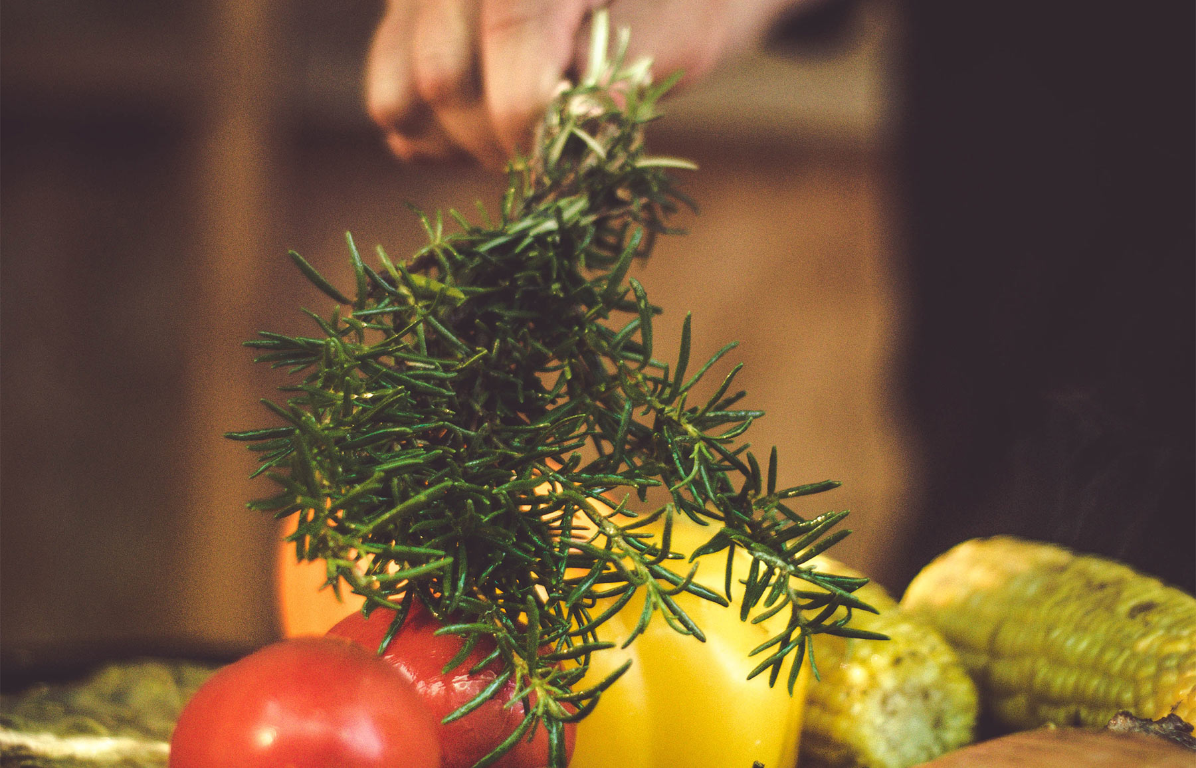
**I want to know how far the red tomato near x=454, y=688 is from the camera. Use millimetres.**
roughly 302 mm

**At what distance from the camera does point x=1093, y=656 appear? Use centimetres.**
roughly 39.1 cm

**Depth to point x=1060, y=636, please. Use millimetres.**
roughly 408 mm

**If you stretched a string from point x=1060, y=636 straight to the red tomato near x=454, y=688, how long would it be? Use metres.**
roughly 0.226 m

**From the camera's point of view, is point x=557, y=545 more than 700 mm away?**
no

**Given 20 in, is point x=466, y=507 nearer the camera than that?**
yes

